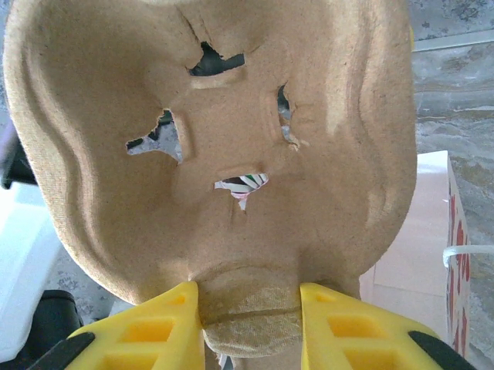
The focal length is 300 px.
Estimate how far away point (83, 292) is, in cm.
74.5
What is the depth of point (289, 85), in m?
0.10
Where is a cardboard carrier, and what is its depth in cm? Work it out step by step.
Pixel: (332, 92)
Edge pixels: (39, 185), (414, 185)
Apparent span = 414 - 39 = 375 px
Actual span ~ 10.3 cm
Distance = focal length * actual span / apparent span = 300 * 10.3 / 375 = 8.2 cm
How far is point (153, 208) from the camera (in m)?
0.11
